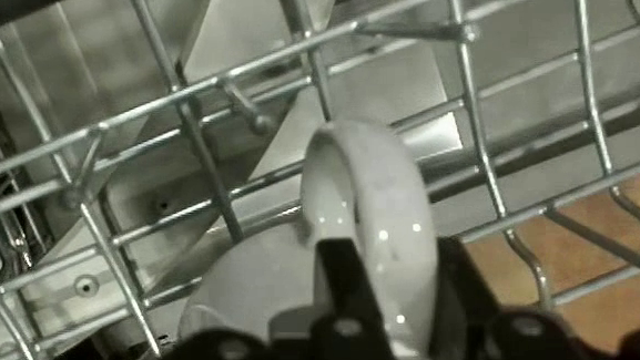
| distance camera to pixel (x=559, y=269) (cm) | 90.8 |
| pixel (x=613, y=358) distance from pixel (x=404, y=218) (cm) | 4.8 |
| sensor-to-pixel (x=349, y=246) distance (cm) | 16.3 |
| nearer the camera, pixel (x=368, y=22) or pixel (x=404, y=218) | pixel (x=404, y=218) |
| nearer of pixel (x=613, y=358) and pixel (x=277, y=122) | pixel (x=613, y=358) |
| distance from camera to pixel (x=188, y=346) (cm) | 11.9 |
